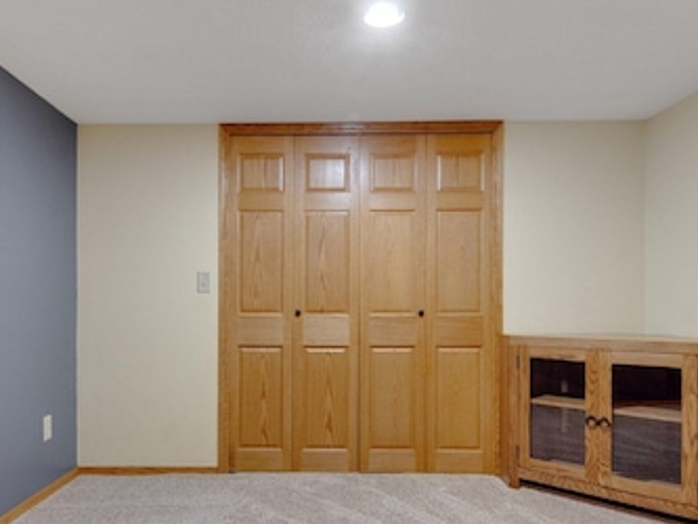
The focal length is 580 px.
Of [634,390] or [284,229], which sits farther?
[284,229]

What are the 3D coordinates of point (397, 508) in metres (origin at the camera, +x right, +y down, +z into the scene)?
(0.24, 1.27, 2.94)

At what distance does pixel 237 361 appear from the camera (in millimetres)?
3565

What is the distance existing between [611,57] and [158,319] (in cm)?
278

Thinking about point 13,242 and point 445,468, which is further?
point 445,468

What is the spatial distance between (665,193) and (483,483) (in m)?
2.00

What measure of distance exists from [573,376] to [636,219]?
1199 millimetres

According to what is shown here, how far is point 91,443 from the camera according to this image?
344 cm

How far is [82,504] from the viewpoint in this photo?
289 centimetres

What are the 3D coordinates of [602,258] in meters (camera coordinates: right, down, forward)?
(1.55, 0.00, 3.78)

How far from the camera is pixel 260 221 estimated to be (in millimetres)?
3645

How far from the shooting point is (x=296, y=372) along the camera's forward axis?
3.58 meters

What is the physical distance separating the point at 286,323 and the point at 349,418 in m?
0.71

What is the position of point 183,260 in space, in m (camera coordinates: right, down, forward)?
(-1.05, 0.00, 3.58)

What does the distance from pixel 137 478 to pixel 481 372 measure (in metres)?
2.21

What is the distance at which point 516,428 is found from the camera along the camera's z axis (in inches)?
133

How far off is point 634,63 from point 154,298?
2.85 metres

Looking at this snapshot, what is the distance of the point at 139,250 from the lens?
3.57 meters

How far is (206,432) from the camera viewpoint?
3.51 m

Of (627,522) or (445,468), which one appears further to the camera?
(445,468)

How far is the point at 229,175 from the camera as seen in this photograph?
3645mm
